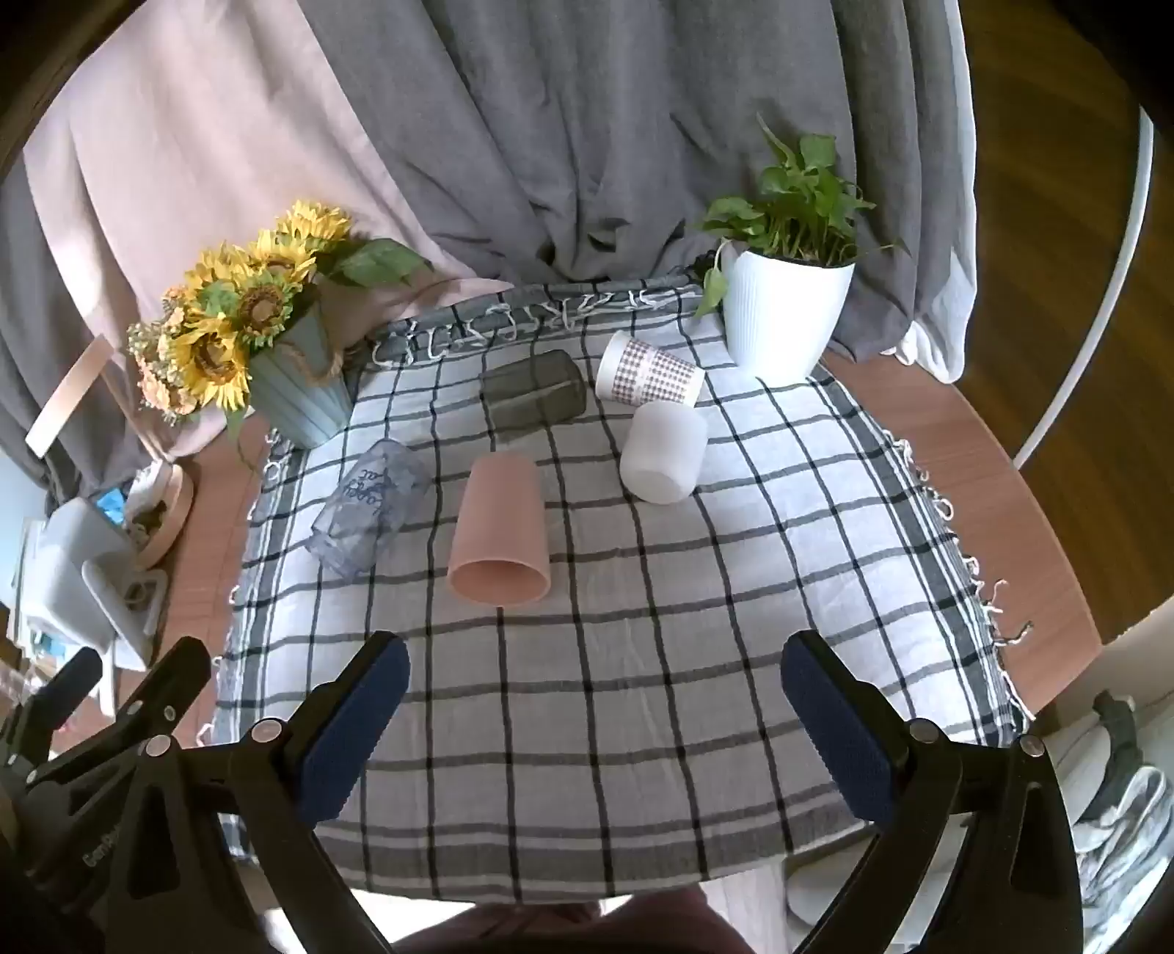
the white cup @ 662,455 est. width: 0.064 m
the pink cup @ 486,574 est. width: 0.065 m
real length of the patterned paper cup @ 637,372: 0.095 m
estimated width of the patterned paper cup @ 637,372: 0.060 m
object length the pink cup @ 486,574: 0.122 m
